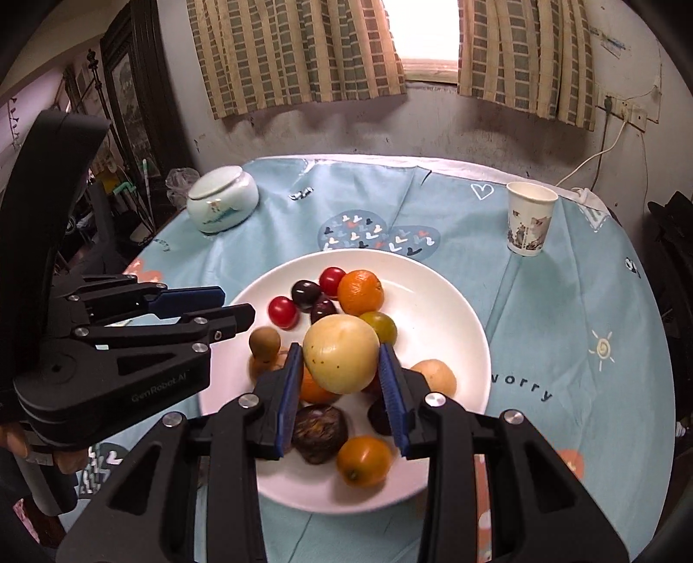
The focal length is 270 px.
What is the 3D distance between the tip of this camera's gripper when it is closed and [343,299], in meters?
0.119

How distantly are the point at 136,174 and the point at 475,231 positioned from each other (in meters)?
1.969

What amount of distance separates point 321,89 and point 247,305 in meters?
0.821

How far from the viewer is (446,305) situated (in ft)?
0.777

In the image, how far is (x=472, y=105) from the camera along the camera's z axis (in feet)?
2.216

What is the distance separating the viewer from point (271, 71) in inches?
31.30

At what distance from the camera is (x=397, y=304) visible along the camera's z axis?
0.263 meters

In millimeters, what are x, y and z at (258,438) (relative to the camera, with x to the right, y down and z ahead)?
(-23, 43, 61)

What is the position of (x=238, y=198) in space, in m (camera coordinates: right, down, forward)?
(-0.174, -0.140, 0.404)

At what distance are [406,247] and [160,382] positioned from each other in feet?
1.016

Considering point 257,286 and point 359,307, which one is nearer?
point 359,307

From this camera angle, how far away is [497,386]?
0.193 metres

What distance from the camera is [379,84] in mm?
688

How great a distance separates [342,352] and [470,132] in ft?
3.170

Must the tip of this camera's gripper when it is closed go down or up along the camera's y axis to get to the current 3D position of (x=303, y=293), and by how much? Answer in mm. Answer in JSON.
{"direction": "up", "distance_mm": 26}

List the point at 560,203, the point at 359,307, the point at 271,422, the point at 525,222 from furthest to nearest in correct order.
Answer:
the point at 560,203
the point at 525,222
the point at 359,307
the point at 271,422

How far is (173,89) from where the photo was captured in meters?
0.980

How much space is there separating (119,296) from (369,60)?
88.9cm

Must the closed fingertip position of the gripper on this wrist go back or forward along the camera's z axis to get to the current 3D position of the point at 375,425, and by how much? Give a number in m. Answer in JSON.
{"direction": "forward", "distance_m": 0.045}

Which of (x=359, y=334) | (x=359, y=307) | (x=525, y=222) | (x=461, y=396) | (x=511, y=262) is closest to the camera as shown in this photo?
(x=359, y=334)

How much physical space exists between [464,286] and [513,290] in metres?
0.059

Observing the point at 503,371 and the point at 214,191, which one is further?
the point at 214,191

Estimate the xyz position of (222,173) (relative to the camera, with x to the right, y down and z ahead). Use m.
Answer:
(-0.212, -0.191, 0.406)

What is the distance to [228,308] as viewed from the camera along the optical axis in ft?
0.470

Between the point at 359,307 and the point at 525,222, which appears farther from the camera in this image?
the point at 525,222

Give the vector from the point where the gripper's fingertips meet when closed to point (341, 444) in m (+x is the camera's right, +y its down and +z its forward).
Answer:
(-0.002, 0.081, 0.038)

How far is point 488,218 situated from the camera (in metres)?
0.340
